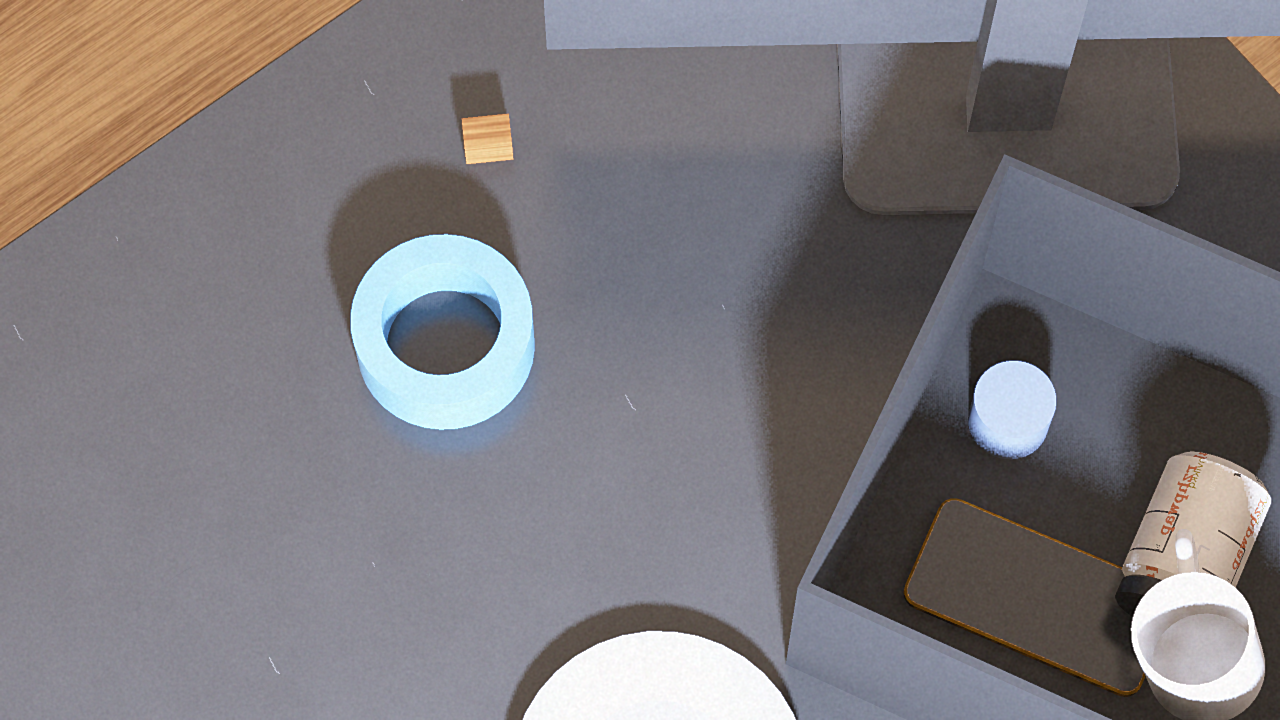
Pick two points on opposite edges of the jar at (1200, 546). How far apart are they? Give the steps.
Actual size ~ 6.6 cm
Endpoints: (1142, 522), (1243, 565)
Size in the image = sqrt((1243 - 1142)**2 + (565 - 522)**2) = 110 px
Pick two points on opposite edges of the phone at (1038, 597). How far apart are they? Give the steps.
Actual size ~ 7.6 cm
Endpoints: (1016, 651), (1062, 542)
Size in the image = sqrt((1062 - 1016)**2 + (651 - 542)**2) = 118 px
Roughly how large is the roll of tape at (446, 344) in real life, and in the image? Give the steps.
Actual size ~ 12.3 cm
Endpoints: (423, 237), (465, 426)
Size in the image = sqrt((465 - 423)**2 + (426 - 237)**2) = 194 px
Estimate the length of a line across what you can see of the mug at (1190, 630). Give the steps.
Actual size ~ 7.2 cm
Endpoints: (1136, 654), (1248, 606)
Size in the image = sqrt((1248 - 1136)**2 + (654 - 606)**2) = 122 px
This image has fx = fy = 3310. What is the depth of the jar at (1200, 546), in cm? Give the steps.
Distance = focal length * actual size / size in the image = 3310 * 6.6 / 110 = 198.6 cm
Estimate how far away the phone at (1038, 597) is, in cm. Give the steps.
Distance = focal length * actual size / size in the image = 3310 * 7.6 / 118 = 213.2 cm
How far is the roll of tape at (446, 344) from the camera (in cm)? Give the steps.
Distance = focal length * actual size / size in the image = 3310 * 12.3 / 194 = 209.9 cm
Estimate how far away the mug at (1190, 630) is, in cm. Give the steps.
Distance = focal length * actual size / size in the image = 3310 * 7.2 / 122 = 195.3 cm
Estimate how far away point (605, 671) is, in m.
2.040
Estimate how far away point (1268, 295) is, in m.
1.987
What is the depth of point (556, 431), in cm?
211.0
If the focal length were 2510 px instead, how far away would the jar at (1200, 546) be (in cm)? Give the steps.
Distance = focal length * actual size / size in the image = 2510 * 6.6 / 110 = 150.6 cm
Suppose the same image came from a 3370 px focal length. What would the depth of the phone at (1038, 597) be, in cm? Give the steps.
Distance = focal length * actual size / size in the image = 3370 * 7.6 / 118 = 217.1 cm
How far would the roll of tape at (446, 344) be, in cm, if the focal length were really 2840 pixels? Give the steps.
Distance = focal length * actual size / size in the image = 2840 * 12.3 / 194 = 180.1 cm
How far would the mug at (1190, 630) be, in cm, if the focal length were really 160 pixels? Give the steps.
Distance = focal length * actual size / size in the image = 160 * 7.2 / 122 = 9.4 cm
